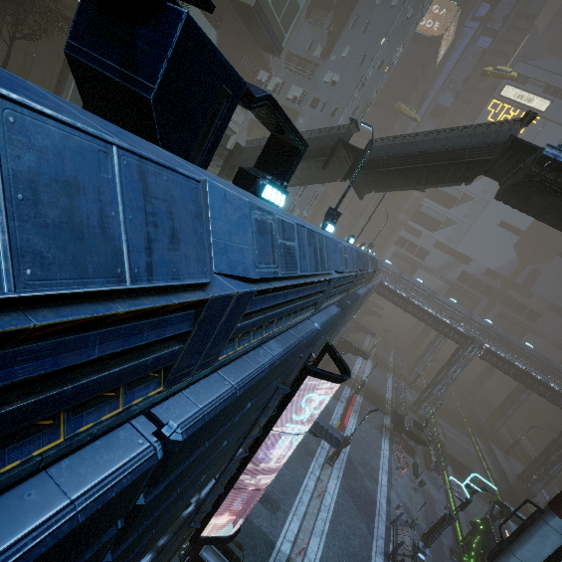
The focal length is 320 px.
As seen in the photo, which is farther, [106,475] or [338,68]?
[338,68]

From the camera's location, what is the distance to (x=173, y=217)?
245 cm

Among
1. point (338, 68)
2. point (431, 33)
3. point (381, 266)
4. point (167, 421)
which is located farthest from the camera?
point (431, 33)

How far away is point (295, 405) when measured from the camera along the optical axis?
18.1m

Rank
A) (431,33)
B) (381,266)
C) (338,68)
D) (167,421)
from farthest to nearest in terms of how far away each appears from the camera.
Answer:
1. (431,33)
2. (338,68)
3. (381,266)
4. (167,421)

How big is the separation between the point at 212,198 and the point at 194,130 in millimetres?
1979

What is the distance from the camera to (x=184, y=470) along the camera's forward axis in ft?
13.2

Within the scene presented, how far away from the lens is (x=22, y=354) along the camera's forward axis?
5.08 ft

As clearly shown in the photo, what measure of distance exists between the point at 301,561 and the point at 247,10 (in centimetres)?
3376

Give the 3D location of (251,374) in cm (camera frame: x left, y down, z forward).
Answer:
(45, 138, 464)

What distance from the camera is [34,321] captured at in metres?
1.44

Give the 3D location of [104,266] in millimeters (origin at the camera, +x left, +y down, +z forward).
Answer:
(1026, -84, 1834)

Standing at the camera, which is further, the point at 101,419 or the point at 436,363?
the point at 436,363

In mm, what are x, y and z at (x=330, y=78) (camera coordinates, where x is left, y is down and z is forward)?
(-5672, -23319, 37471)

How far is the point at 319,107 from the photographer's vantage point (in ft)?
124

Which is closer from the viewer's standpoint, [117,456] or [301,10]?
[117,456]

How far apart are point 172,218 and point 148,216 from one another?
10.1 inches

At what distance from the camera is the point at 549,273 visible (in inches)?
2647

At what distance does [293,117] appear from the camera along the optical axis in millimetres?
42690

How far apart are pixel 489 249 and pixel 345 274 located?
74.5 m

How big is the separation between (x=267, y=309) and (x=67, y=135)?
373 cm

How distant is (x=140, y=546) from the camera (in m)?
4.53

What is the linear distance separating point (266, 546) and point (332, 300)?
1288 centimetres
